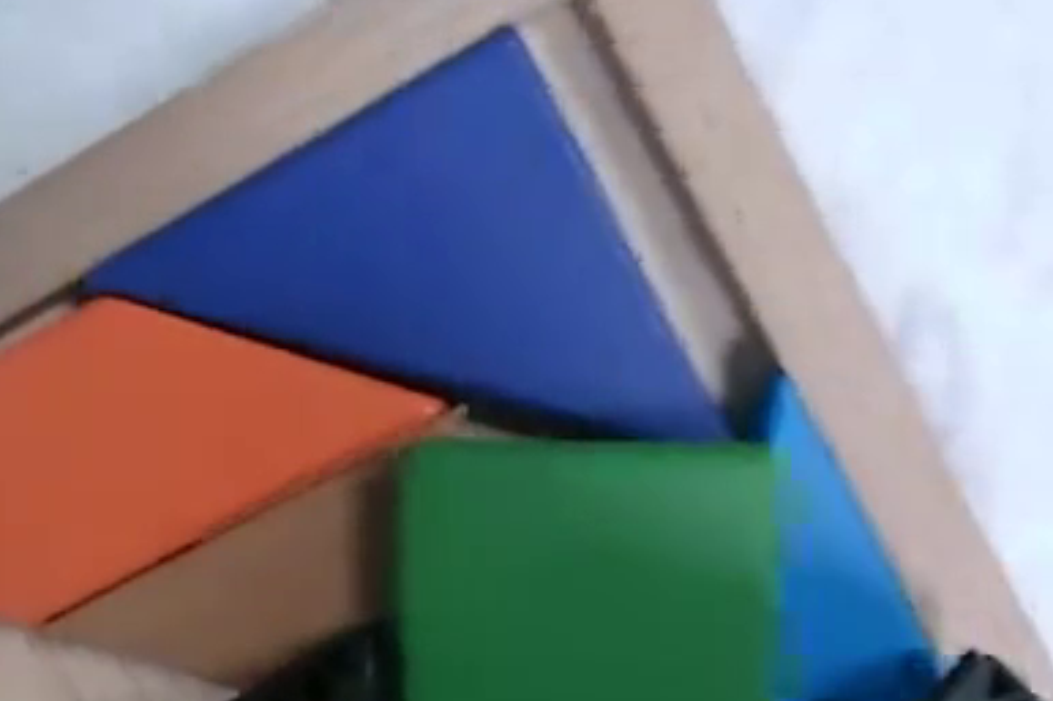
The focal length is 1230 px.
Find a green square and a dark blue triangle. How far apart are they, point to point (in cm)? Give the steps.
Green square: at (587, 587), depth ≈ 12.8 cm
Dark blue triangle: at (437, 246), depth ≈ 12.6 cm
Gap across the image ≈ 3.8 cm
Depth gap = 12.8 − 12.6 = 0.2 cm
Straight-line distance = √(gap across the image² + depth gap²) = √(3.8² + 0.2²) = 3.8 cm
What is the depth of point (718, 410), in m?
0.13
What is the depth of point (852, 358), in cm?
13.1
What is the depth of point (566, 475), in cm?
12.6
